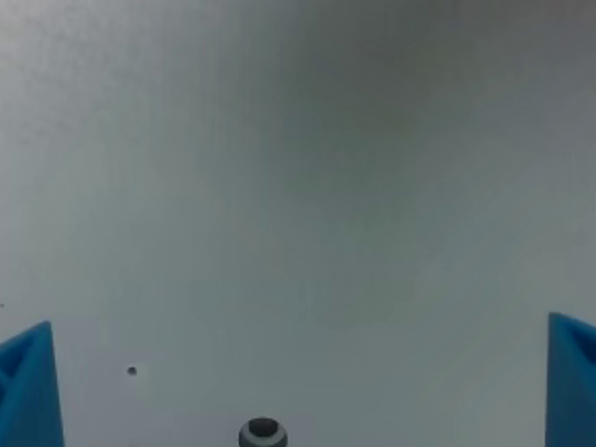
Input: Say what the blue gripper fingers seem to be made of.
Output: They seem to be made of blue plastic or a rubbery material.
Input: From the camera, how far is the spot at (x=305, y=166)? No need to be exact.
Output: The depth is 16 inches.
Input: what depth is the spot at (x=266, y=47) at
No need to be exact.
Output: It's 16 inches away.
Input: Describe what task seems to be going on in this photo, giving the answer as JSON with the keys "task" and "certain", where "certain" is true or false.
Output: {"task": "possibly moving an open gripper towards a small dark round object on a pale surface", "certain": false}
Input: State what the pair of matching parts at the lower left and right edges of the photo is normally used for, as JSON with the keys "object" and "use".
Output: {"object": "gripper fingers", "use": "grasping and holding objects"}
Input: Is the spot at (x=266, y=421) in excess of 40 inches from the lens? Answer yes or no.
Output: No
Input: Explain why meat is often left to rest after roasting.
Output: Resting lets the juices settle back through the meat, so less is lost when it is carved.
